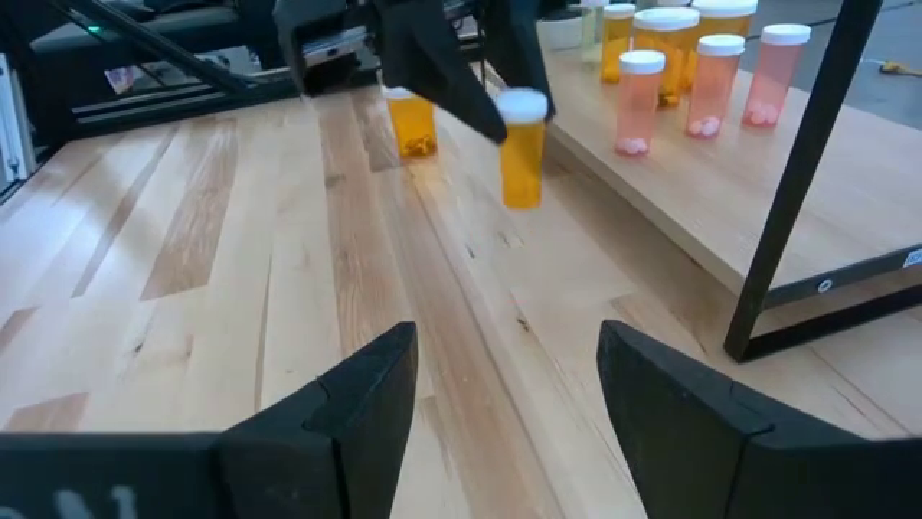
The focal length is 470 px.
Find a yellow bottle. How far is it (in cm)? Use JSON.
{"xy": [520, 101], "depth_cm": 23.3}
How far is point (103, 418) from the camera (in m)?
0.244
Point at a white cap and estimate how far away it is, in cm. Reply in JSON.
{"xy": [782, 33], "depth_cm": 29.4}
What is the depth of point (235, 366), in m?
0.264
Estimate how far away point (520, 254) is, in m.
0.318
